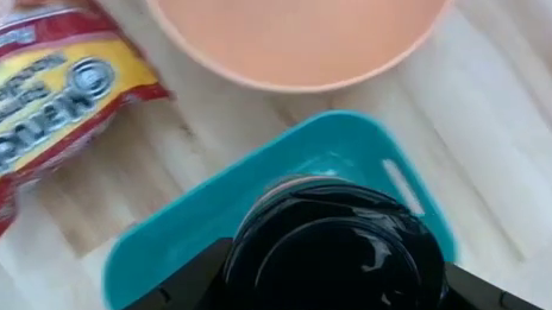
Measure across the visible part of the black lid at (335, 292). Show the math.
Physical span ~ 4.2 cm
Edges: (226, 292), (441, 292)
Span in pixels = 441 - 226 = 215 px
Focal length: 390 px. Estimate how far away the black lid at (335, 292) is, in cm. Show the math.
Depth = focal length * physical span / span in pixels = 390 * 4.2 / 215 = 7.6 cm
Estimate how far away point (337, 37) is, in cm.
22.3
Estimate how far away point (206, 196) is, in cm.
19.6
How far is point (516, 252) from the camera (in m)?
0.235
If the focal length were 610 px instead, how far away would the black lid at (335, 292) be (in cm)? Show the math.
Depth = focal length * physical span / span in pixels = 610 * 4.2 / 215 = 11.9 cm
